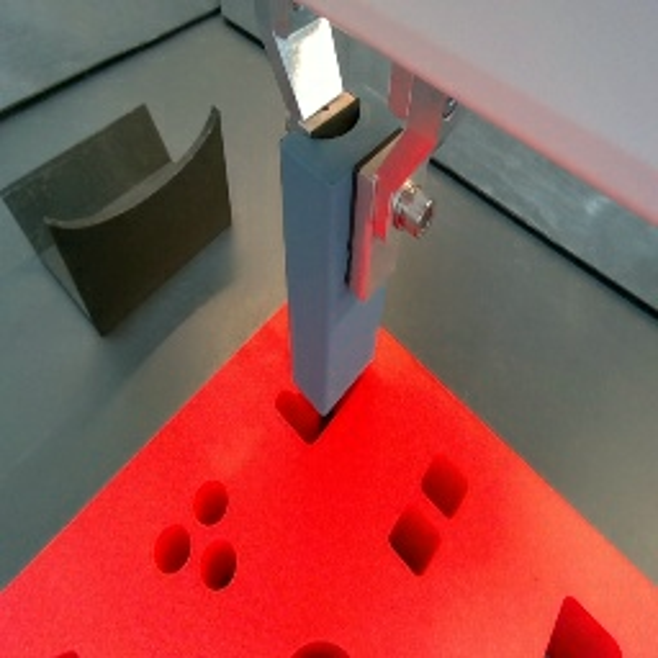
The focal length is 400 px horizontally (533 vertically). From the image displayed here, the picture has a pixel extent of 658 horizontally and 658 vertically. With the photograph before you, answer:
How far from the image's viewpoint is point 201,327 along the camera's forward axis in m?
0.277

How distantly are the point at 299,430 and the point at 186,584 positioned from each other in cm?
8.3

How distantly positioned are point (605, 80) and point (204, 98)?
1.357 feet

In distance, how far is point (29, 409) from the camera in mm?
242

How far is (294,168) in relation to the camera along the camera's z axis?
0.408 ft

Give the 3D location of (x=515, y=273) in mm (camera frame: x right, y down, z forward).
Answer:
(155, -35, 319)

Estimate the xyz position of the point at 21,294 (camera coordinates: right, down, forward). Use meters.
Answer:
(-0.211, -0.020, 0.281)

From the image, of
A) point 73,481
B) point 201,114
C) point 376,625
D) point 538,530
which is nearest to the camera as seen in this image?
point 376,625

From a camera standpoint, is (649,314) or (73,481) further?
(649,314)

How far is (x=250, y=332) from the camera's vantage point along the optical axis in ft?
0.911

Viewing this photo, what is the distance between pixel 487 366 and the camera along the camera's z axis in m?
0.277

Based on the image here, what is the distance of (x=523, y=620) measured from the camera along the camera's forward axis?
16.0cm

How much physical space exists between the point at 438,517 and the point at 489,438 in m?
0.043

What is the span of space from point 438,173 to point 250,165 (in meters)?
0.172

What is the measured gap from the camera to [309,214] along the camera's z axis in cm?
12.9

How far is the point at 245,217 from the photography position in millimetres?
331

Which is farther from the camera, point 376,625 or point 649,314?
point 649,314

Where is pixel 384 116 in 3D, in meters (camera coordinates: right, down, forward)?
(0.021, -0.053, 0.132)

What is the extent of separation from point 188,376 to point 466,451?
0.558 ft

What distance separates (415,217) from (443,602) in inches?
4.68

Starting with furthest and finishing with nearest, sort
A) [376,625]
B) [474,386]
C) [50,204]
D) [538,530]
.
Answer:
1. [50,204]
2. [474,386]
3. [538,530]
4. [376,625]

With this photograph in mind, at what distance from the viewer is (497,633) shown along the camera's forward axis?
0.516 feet
